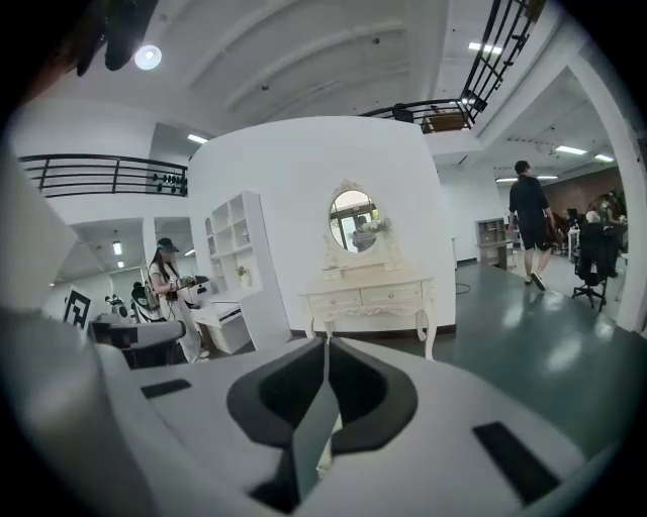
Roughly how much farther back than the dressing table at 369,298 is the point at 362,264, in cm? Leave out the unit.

34

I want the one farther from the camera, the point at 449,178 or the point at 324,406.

point at 449,178

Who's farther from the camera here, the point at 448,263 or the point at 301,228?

point at 301,228

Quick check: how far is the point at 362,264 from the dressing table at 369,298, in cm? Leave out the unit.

42

